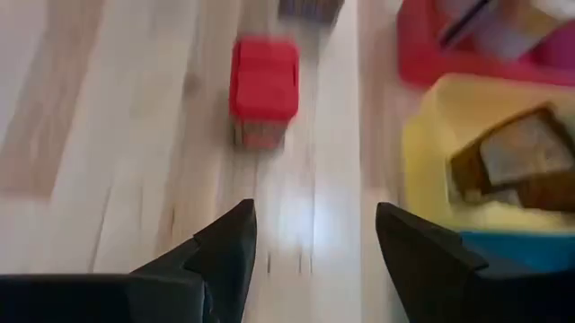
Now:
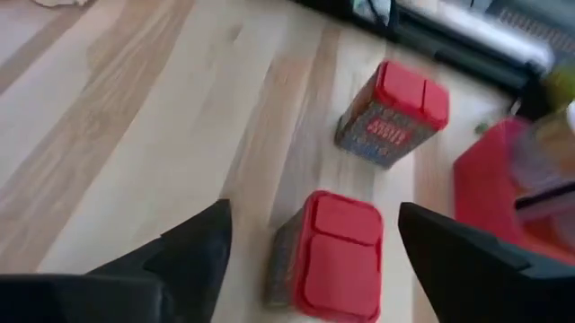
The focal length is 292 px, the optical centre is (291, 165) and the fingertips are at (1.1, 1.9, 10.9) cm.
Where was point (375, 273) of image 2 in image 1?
[292, 86]
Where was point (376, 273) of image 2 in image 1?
[293, 86]
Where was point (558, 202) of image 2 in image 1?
[479, 17]
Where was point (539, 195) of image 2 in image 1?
[465, 16]
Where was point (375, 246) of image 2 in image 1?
[291, 66]
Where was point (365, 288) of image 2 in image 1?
[284, 96]
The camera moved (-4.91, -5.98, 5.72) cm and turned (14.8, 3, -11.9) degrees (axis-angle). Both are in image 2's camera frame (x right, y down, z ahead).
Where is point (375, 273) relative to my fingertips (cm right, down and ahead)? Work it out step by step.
Match in image 1: (292, 86)
Lens distortion: small
Corrected for the turn = (292, 86) rotated by (-14.8, -3, 11.9) degrees = (285, 163)
Disparity in y = 163 - 273 = -110 px
Pixels from centre = 163 - 165 = -2 px
Depth = (focal length · move down - pixels from centre · move ahead) / disparity = (292 · (-5.98) - (-2) · 5.72) / (-110) = (-1746.16 - (-11.44)) / (-110) = -1734.72 / (-110) = 15.8 cm
Right of the camera = (x - centre x) · depth / focal length = (375 - 291) · 15.8 / 292 = 4.5 cm
Down from the camera = (y - centre y) · depth / focal length = (273 - 165) · 15.8 / 292 = 5.8 cm
From the fingertips = (right, down, depth) - fingertips = (4.5, 5.8, 15.8) - (1.1, 1.9, 10.9) = (3.4, 3.9, 4.9) cm
Between the fingers? no
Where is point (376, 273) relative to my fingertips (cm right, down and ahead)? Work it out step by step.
Match in image 1: (293, 86)
Lens distortion: small
Corrected for the turn = (293, 86) rotated by (-14.8, -3, 11.9) degrees = (286, 163)
Disparity in y = 163 - 273 = -110 px
Pixels from centre = 163 - 165 = -2 px
Depth = (focal length · move down - pixels from centre · move ahead) / disparity = (292 · (-5.98) - (-2) · 5.72) / (-110) = (-1746.16 - (-11.44)) / (-110) = -1734.72 / (-110) = 15.8 cm
Right of the camera = (x - centre x) · depth / focal length = (376 - 291) · 15.8 / 292 = 4.6 cm
Down from the camera = (y - centre y) · depth / focal length = (273 - 165) · 15.8 / 292 = 5.8 cm
From the fingertips = (right, down, depth) - fingertips = (4.6, 5.8, 15.8) - (1.1, 1.9, 10.9) = (3.5, 3.9, 4.9) cm
Between the fingers? no
